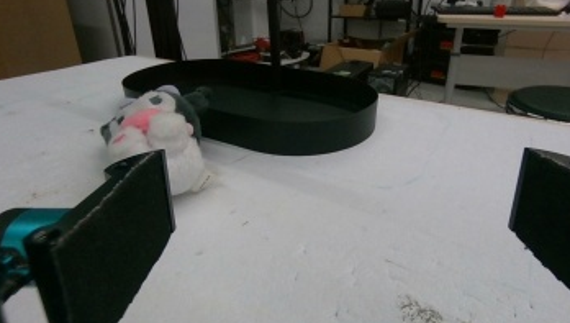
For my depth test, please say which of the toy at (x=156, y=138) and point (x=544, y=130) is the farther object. It's point (x=544, y=130).
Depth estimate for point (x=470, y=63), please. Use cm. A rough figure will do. About 164 centimeters from the camera.
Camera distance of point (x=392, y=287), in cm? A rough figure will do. Maybe 17 centimeters.
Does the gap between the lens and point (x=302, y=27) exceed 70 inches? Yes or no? yes
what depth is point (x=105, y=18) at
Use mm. Its depth is about 1983 millimeters.
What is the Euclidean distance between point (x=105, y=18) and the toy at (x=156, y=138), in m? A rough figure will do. They're about 2.14 meters apart.
